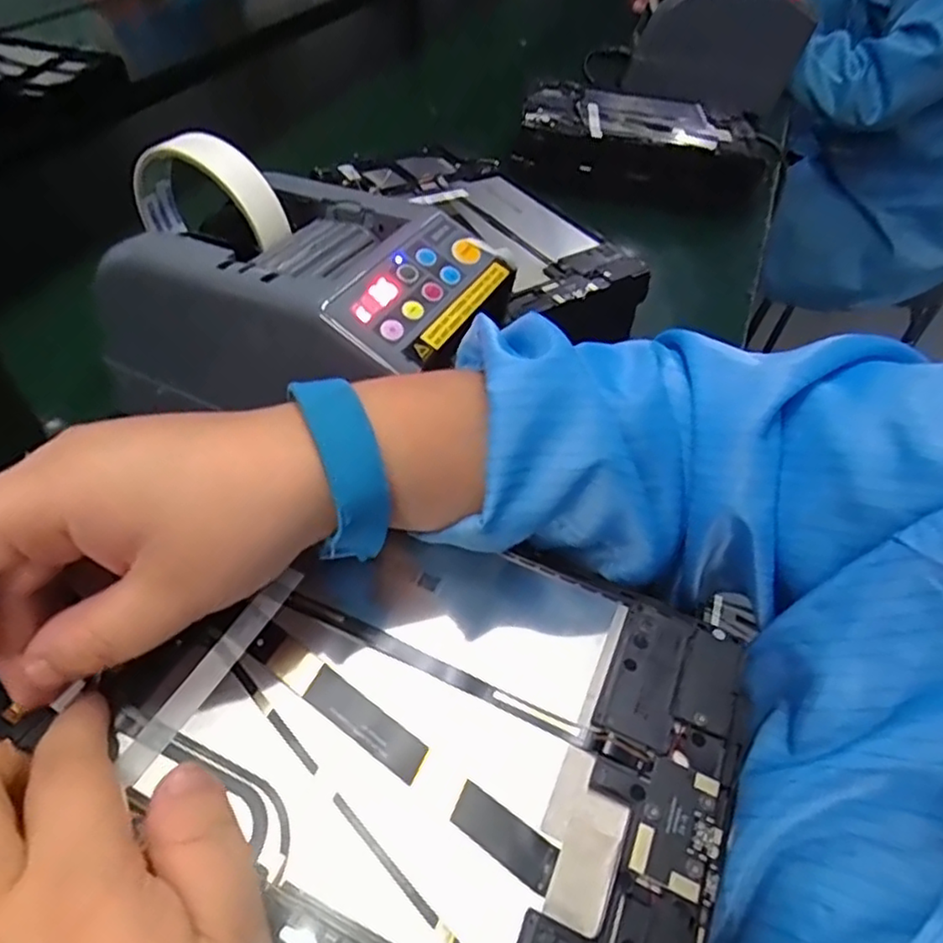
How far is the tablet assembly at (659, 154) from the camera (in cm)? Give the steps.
Endpoints: (520, 117), (774, 159)
Physical span ~ 26.3 cm
Apparent span = sqrt((774 - 520)**2 + (159 - 117)**2) = 257 px
Focal length ~ 660 px
Depth = focal length * physical span / apparent span = 660 * 26.3 / 257 = 67.5 cm
